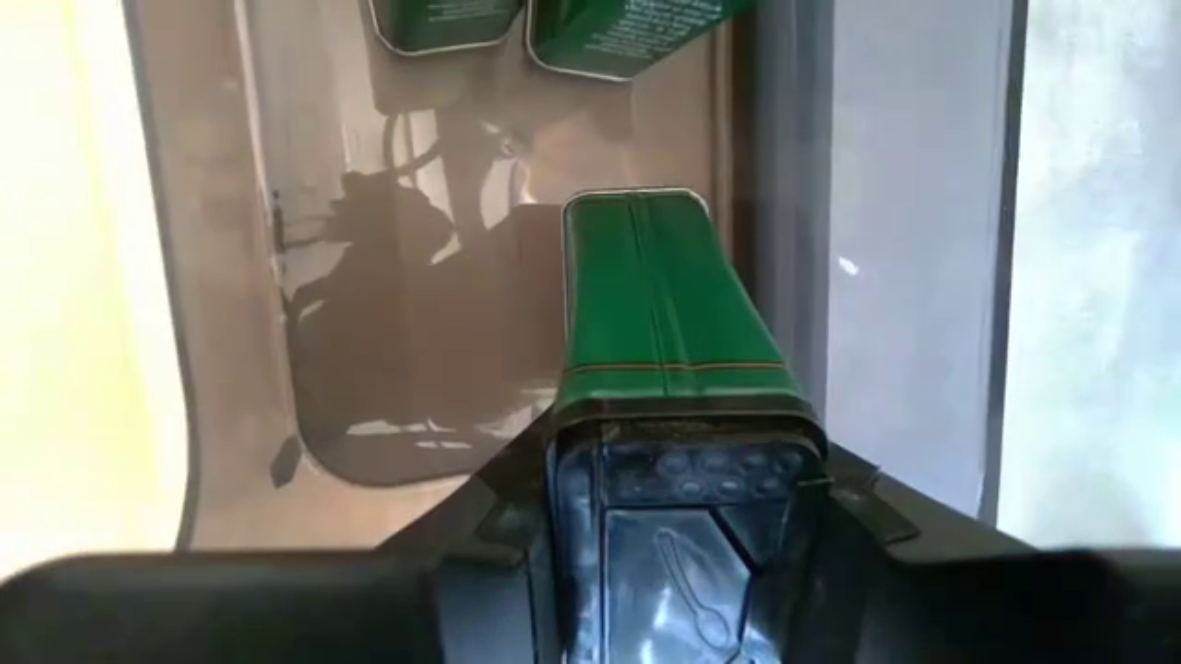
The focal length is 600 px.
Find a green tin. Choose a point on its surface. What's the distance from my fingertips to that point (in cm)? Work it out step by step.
Where the fingertips would meet: at (646, 429), depth ≈ 10.9 cm
Green tin: at (456, 30), depth ≈ 13.8 cm
Forward = object depth − fingertip depth = 13.8 − 10.9 = 2.9 cm
Right of the fingertips ≈ -4.1 cm
Down from the fingertips ≈ -8.7 cm
Distance = √(forward² + right² + down²) = √(2.9² + (-4.1)² + (-8.7)²) = 10.0 cm
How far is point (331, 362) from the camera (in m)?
0.15
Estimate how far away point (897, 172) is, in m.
0.19
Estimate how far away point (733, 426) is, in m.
0.07
